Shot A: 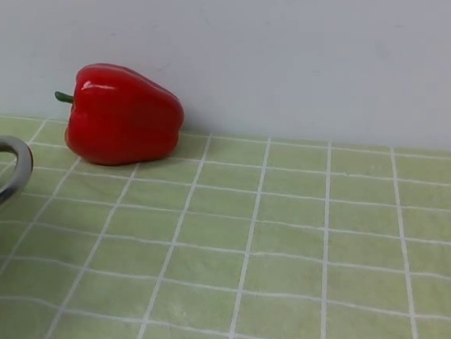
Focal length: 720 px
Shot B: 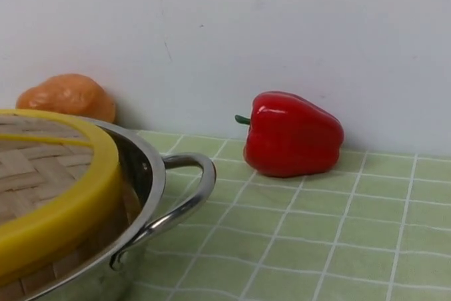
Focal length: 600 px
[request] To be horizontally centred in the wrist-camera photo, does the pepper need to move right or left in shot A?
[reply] Right.
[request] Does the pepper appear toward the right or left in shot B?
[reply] Right.
